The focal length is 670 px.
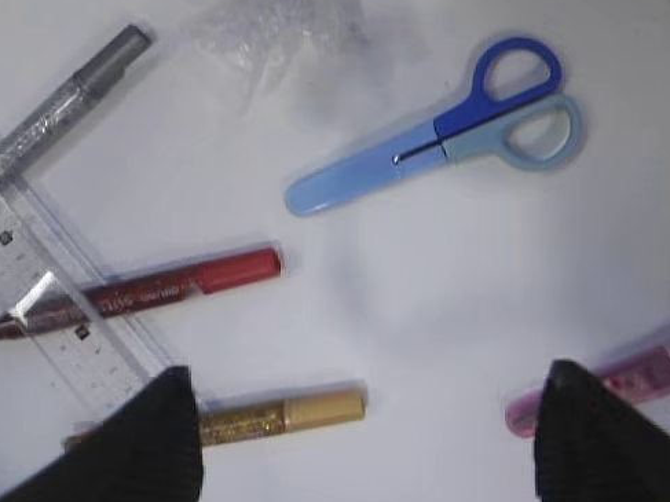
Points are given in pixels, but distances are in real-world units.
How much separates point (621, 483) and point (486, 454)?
206 millimetres

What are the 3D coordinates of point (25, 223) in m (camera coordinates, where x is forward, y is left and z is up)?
(0.295, 0.130, 0.012)

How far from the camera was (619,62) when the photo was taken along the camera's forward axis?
0.862 ft

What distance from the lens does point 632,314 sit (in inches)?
10.57

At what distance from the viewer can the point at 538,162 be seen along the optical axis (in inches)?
10.43

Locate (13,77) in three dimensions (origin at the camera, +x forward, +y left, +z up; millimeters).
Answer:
(302, 139, 75)

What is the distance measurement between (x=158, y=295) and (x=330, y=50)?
4.89 inches

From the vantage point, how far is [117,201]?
11.77 inches

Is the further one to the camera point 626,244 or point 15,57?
point 15,57

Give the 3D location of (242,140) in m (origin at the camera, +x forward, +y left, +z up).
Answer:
(0.288, 0.039, 0.047)

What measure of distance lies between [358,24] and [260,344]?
0.141m

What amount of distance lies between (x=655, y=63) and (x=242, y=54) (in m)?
0.167

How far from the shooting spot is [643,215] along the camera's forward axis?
0.265m

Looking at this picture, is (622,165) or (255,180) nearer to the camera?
(622,165)

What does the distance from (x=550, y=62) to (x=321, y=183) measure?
10.3cm

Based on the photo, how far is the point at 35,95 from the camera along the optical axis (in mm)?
301

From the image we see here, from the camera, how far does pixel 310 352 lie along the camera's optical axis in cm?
29.0

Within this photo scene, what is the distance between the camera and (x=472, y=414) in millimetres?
281

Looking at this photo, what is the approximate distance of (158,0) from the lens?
290 millimetres

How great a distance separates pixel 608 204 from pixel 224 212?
6.26 inches

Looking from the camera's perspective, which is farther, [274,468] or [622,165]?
[274,468]
